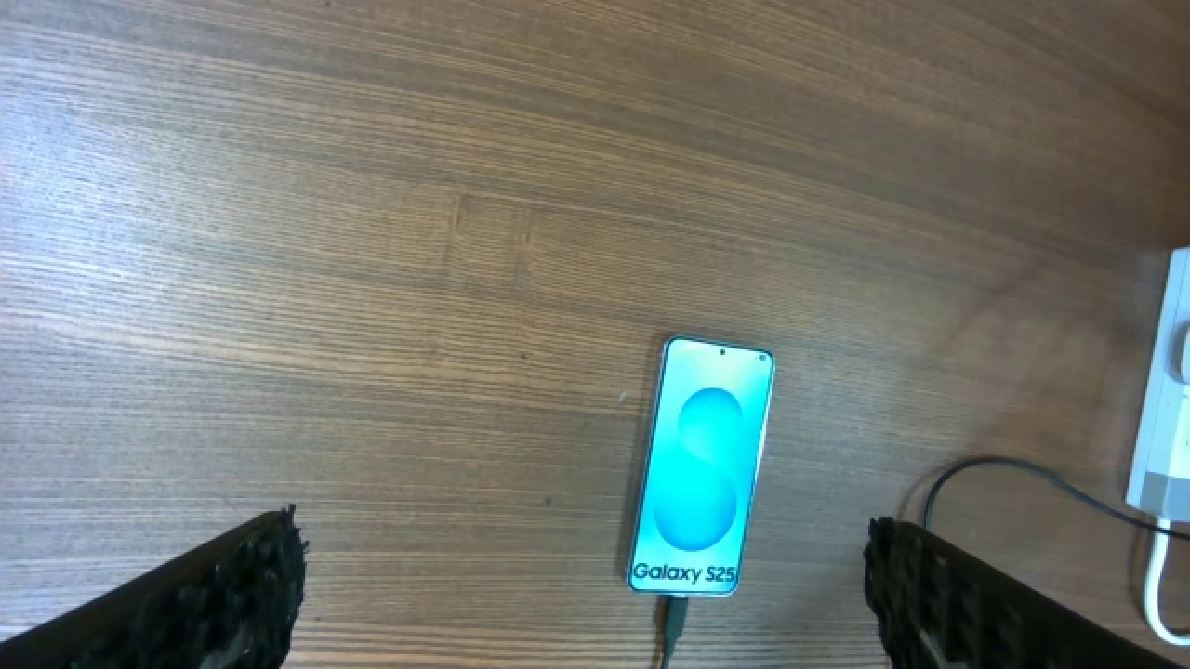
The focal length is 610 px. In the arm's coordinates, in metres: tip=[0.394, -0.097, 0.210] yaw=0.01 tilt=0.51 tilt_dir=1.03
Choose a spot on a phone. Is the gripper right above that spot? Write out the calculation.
Phone: pixel (716, 374)
Spot straight below the gripper: (468, 389)
Offset right in the image: about 0.137 m
Offset up in the image: about 0.007 m
Image right, in the arm's axes = (cos(yaw), sin(yaw)) = (cos(0.01), sin(0.01)) = (1.000, 0.010)
Image up, in the arm's axes = (-sin(yaw), cos(yaw)) = (-0.010, 1.000)
Move = offset right * image right + offset up * image up = 0.137 * (1.000, 0.010) + 0.007 * (-0.010, 1.000) = (0.137, 0.008) m
Target = tip + move = (0.394, -0.097) + (0.137, 0.008) = (0.531, -0.089) m
Length of the move = sqrt(0.137^2 + 0.008^2) = 0.137 m
Lined up (within 0.02 m)? 0.137 >= 0.02, so no
